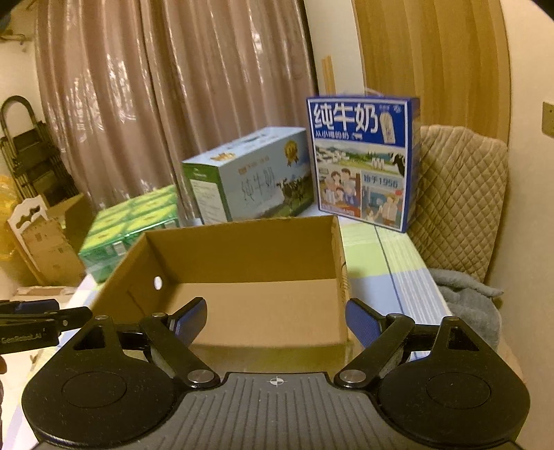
Estimate how far from the lens the chair cover at (457, 187) is. Use millimetres. Just the number.
Answer: 551
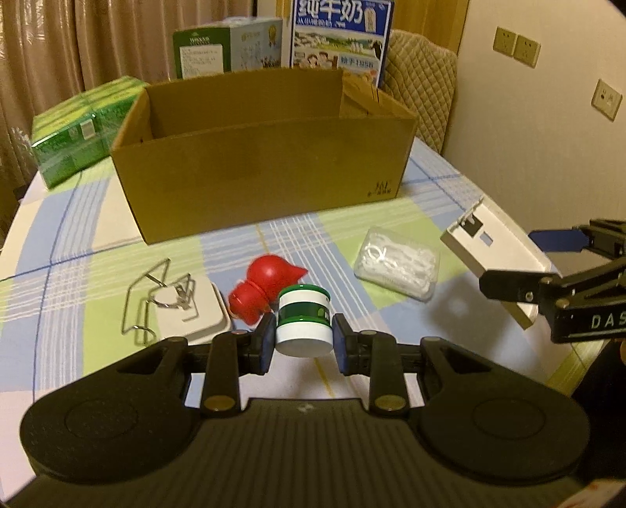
Estimate how far from the lens the green-and-white jar at (304, 319) is. Use millimetres. Just the number.
Answer: 139
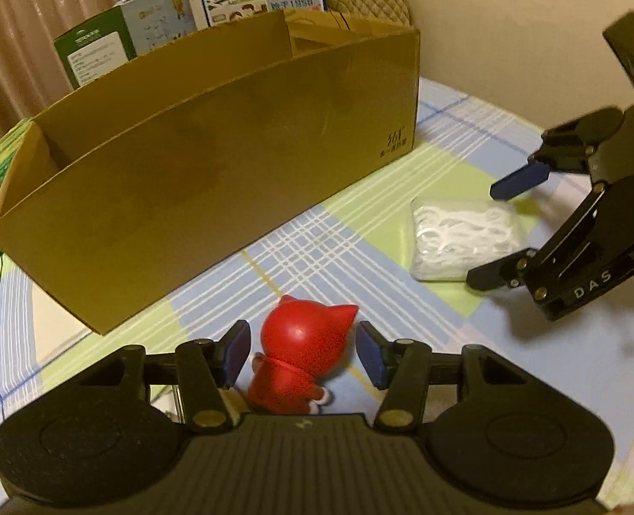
Estimate how far from the lens the open brown cardboard box at (209, 170) is. Use millimetres. Just the number.
Answer: 179
